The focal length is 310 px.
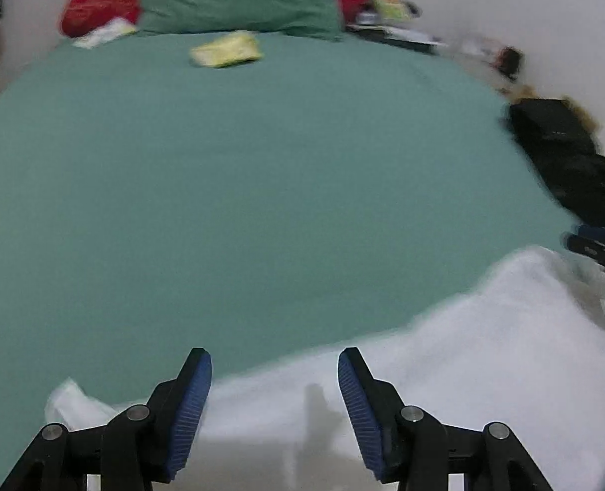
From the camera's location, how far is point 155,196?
246mm

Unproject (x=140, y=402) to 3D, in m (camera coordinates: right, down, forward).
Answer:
(-0.092, 0.090, 0.142)

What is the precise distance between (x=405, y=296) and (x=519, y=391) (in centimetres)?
12.6

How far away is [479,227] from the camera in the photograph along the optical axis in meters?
0.299

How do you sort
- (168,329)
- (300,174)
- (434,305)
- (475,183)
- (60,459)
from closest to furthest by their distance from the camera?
(60,459), (168,329), (434,305), (300,174), (475,183)

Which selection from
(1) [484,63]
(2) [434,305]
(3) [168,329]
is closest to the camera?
(3) [168,329]

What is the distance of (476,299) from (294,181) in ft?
0.635

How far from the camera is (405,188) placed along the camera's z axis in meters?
0.311

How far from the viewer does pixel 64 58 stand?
1.818 ft

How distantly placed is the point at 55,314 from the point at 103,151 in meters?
0.201

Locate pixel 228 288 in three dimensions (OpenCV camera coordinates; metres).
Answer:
(-0.050, 0.029, 0.202)

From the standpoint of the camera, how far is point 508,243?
0.963 feet

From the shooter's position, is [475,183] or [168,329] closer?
[168,329]

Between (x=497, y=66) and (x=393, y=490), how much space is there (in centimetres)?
231.5

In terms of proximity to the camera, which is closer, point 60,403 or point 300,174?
point 60,403

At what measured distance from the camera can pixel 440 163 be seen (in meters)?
0.367

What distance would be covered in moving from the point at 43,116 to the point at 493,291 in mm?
639

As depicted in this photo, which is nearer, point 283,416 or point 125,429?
point 125,429

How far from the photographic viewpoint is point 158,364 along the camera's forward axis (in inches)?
6.28

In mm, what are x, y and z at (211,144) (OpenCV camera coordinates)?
(-95, -110, 307)

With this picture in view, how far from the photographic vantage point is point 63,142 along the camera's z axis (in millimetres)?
287

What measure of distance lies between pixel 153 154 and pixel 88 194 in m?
0.081

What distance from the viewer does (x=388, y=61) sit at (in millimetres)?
697
